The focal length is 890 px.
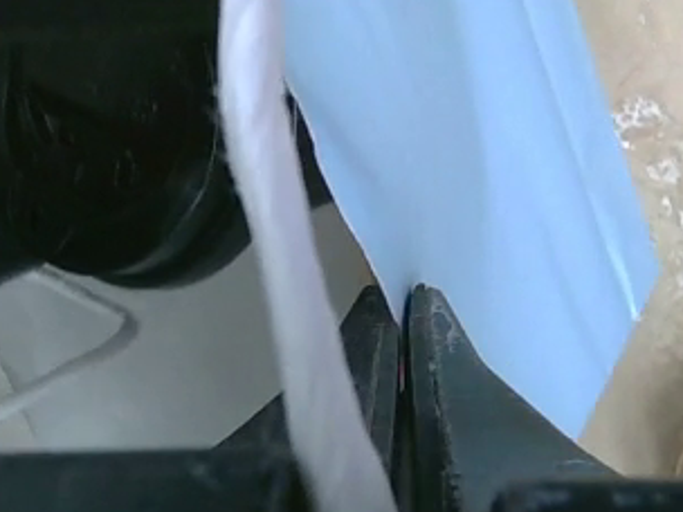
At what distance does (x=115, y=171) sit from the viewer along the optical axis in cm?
21.0

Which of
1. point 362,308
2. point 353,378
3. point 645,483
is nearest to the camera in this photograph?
point 645,483

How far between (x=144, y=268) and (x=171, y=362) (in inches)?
9.54

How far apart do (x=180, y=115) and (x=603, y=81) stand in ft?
0.911

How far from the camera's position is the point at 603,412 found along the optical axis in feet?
1.459

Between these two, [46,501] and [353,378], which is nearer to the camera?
[46,501]

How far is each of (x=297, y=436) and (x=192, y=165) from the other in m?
0.121

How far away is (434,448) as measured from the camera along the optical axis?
83 millimetres

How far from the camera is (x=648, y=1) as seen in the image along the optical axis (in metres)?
0.408

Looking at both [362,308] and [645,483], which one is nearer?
[645,483]

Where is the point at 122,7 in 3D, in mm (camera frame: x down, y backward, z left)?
(-44, -158, 39)

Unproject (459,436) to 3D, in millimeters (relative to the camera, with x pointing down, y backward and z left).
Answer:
(17, -84, -11)

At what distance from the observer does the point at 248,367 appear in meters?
0.444

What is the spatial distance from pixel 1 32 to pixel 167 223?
7.2cm

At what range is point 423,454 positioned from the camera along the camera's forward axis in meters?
0.085

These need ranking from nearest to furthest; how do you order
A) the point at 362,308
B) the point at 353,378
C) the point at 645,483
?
the point at 645,483 → the point at 353,378 → the point at 362,308

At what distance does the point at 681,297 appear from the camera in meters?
0.433

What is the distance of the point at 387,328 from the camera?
121 millimetres

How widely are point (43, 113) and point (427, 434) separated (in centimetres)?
16.4

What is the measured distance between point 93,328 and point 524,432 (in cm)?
38.3

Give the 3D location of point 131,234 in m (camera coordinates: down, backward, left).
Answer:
(-0.005, -0.209, 0.048)

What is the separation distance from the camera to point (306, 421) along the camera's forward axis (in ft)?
0.282
